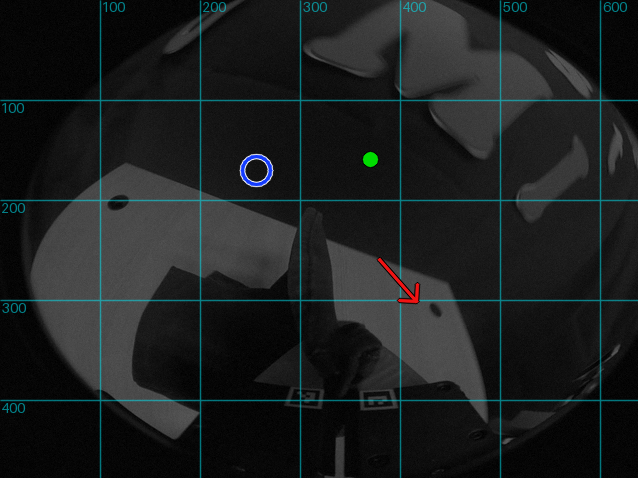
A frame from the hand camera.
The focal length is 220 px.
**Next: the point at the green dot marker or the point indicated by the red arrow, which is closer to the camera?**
The point at the green dot marker

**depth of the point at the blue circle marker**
48.5 centimeters

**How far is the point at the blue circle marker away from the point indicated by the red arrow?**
62.6 centimeters

